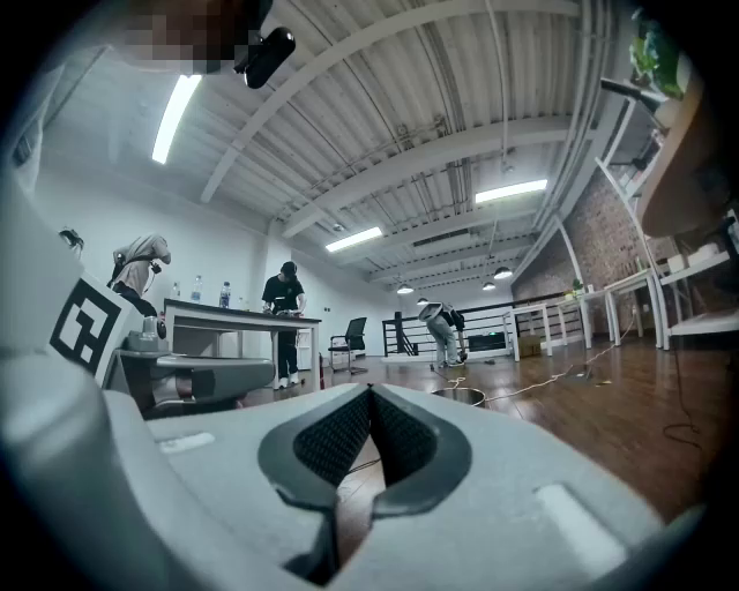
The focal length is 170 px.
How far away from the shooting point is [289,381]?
2.008 metres

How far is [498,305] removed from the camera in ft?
10.106

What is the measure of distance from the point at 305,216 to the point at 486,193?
2985mm

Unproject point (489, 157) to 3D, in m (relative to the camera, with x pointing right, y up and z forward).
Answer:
(1.828, 2.196, 1.980)

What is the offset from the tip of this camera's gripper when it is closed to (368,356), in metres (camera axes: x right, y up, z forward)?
(-0.104, -1.911, 5.551)

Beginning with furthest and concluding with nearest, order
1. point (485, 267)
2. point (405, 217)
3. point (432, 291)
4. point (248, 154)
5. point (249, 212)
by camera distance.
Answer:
point (432, 291), point (485, 267), point (405, 217), point (249, 212), point (248, 154)

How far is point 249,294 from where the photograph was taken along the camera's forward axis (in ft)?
8.886

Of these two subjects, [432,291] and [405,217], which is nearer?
[405,217]

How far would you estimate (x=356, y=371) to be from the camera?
2.897m

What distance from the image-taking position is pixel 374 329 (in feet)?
20.451

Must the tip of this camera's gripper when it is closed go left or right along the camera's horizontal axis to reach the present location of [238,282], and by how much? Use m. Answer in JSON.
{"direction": "left", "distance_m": 2.278}

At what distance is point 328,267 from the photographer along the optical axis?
460.3 cm

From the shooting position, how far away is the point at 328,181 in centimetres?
249.0

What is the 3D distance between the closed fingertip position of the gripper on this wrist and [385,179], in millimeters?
2701

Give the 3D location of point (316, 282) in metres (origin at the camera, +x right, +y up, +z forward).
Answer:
(-1.367, 0.378, 4.185)

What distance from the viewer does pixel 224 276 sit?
233.2cm

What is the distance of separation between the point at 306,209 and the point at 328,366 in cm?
322.1

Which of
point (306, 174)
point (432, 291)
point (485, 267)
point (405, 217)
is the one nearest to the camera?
point (306, 174)

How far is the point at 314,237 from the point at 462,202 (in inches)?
132.80

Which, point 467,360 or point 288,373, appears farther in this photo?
point 467,360

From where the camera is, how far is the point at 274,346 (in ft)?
6.040

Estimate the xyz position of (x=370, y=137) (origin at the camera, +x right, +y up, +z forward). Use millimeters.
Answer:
(-29, 2123, 1835)

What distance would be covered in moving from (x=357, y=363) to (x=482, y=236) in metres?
4.503

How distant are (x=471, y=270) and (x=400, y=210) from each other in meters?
4.010

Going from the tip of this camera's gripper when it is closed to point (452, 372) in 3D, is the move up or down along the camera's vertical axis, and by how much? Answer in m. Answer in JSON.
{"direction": "down", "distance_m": 0.991}

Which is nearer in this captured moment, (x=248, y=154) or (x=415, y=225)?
(x=248, y=154)

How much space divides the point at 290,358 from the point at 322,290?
244.9 cm
